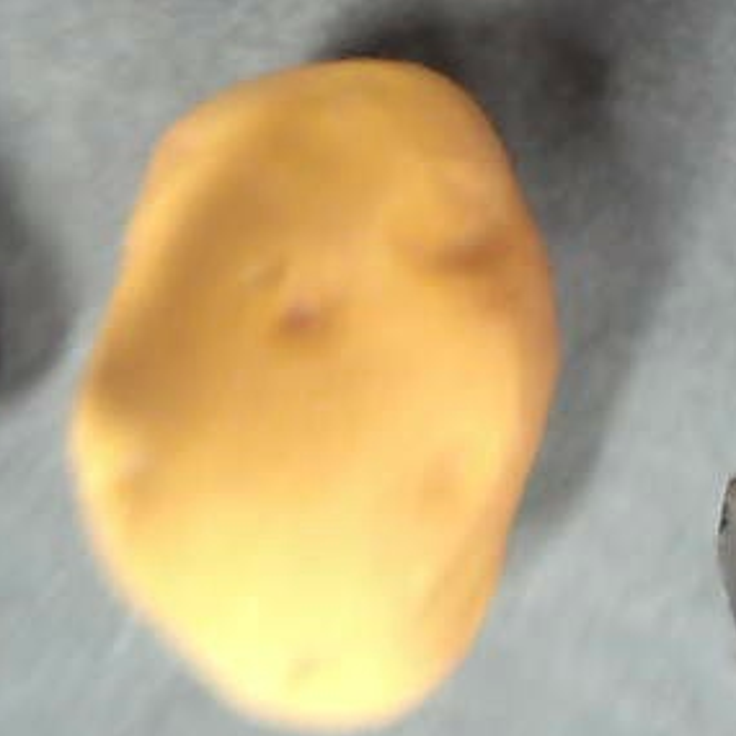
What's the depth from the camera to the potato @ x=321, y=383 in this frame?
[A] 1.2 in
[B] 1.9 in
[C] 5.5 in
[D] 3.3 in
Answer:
C
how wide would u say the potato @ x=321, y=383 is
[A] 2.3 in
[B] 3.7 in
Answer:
A
